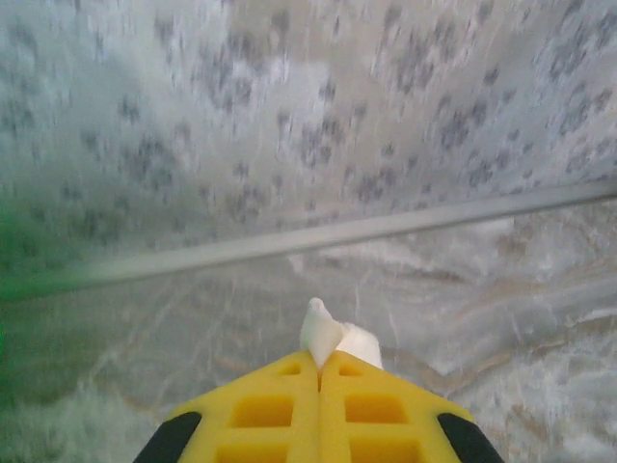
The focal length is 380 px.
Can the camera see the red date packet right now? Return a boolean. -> False
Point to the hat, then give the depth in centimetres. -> No hat in this image.
